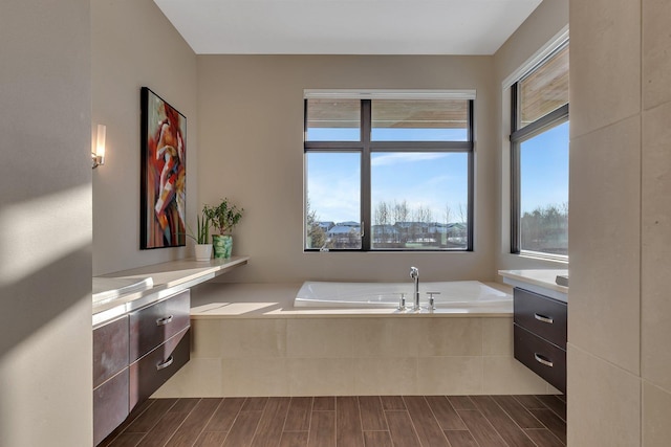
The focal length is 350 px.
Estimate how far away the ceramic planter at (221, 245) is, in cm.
311.5
